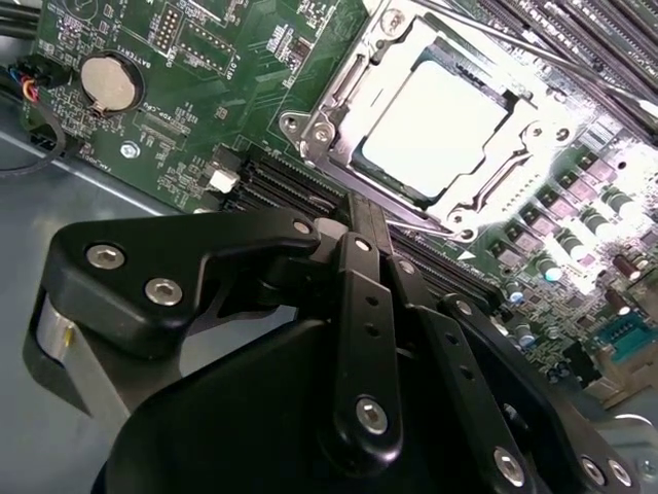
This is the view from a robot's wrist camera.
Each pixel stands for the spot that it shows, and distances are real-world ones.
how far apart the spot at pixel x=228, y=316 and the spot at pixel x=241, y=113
9.2 cm
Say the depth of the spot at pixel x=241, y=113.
16.3 cm
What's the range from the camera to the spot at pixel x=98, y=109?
15.8 cm
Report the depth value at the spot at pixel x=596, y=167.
16.4 cm
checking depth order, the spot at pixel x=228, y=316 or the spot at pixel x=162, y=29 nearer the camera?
The spot at pixel x=228, y=316
